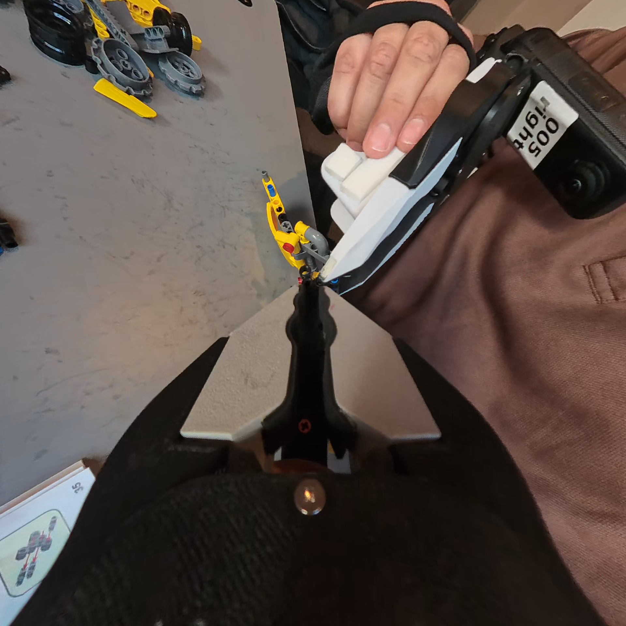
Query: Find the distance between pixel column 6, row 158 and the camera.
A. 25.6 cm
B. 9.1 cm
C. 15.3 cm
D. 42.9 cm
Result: C.
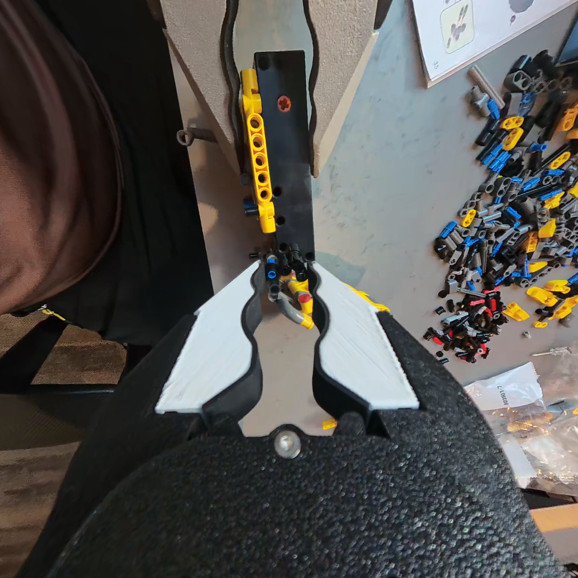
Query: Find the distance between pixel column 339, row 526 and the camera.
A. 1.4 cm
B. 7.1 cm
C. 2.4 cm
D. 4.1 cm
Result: D.
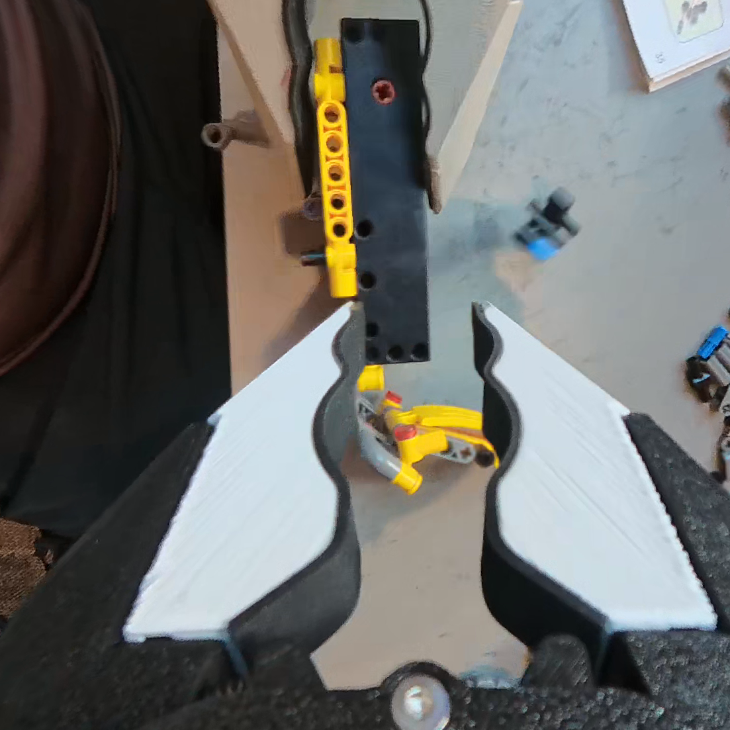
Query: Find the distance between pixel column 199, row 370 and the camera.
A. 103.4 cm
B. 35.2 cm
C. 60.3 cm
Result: B.
